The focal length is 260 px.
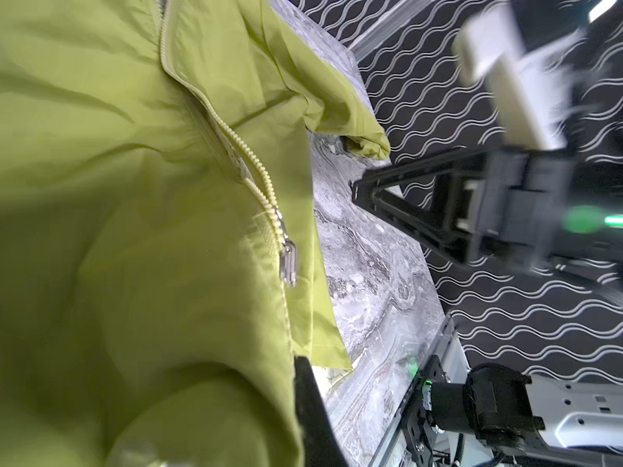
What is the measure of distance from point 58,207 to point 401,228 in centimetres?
20.8

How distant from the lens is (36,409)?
120 mm

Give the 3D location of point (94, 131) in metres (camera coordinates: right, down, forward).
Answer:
(-0.146, -0.064, 0.163)

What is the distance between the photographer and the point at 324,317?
294mm

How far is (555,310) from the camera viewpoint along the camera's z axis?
58.7 cm

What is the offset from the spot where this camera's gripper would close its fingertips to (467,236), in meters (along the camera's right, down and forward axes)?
(0.096, -0.045, 0.060)

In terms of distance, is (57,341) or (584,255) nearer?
(57,341)

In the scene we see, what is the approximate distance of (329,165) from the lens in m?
0.450

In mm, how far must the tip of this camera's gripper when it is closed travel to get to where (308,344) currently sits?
164

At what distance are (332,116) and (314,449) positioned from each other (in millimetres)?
392

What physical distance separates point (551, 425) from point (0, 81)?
1.865 feet

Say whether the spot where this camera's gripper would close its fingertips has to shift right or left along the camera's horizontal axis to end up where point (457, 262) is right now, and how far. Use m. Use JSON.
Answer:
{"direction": "right", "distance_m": 0.094}

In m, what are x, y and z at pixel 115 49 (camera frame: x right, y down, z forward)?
(-0.148, -0.129, 0.180)

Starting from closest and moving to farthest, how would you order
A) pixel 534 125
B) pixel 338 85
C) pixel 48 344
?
pixel 48 344 < pixel 534 125 < pixel 338 85

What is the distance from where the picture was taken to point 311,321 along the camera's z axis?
256 millimetres

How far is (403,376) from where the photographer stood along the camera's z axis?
43.9 cm

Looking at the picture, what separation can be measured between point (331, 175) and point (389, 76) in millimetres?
472

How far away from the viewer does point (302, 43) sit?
0.332 m

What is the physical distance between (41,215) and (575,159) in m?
0.299

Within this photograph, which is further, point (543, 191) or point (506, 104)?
point (506, 104)

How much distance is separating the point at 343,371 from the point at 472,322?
0.503 m

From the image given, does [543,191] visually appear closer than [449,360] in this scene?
Yes

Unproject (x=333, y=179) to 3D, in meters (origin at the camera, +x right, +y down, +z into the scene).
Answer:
(0.037, -0.089, 0.451)

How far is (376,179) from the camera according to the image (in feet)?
0.583

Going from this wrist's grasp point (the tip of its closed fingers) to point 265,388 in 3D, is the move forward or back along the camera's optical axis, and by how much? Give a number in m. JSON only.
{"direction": "back", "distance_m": 0.017}

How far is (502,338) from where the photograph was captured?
0.649 meters

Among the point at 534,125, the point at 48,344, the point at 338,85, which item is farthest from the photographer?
the point at 338,85
